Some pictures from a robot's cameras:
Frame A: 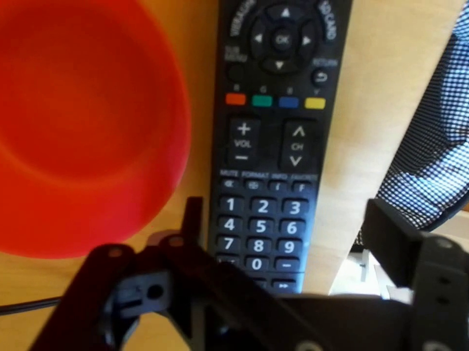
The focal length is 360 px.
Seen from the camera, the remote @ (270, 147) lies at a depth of 0.15 m.
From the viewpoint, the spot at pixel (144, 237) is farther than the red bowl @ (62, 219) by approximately 0.03 m.
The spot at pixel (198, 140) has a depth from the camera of 0.17 m.
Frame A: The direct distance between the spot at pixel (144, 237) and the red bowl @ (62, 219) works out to 0.05 m.
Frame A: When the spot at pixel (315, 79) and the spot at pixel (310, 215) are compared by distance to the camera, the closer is the spot at pixel (315, 79).
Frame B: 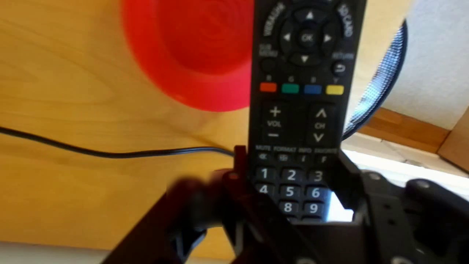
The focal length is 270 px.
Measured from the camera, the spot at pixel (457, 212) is 0.10 m away.
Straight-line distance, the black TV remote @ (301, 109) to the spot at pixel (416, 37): 1.20 m.
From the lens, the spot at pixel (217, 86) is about 0.22 m away.
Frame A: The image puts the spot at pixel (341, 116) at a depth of 0.17 m.
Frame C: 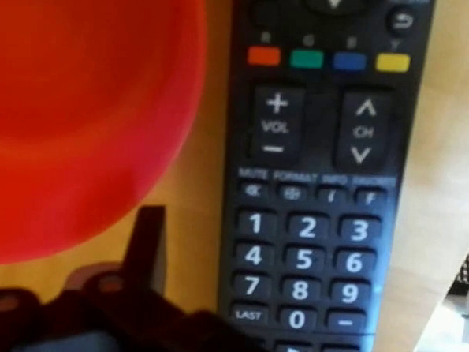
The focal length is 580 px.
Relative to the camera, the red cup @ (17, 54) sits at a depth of 0.17 m.
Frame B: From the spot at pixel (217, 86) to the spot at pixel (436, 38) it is 1.23 m.
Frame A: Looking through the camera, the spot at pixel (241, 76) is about 0.14 m away.
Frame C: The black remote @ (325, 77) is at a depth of 0.15 m.
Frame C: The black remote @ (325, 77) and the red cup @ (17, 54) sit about 0.09 m from each other.
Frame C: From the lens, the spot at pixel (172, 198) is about 0.19 m away.
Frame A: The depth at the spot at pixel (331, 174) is 0.18 m.
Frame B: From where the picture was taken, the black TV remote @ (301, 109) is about 0.13 m away.
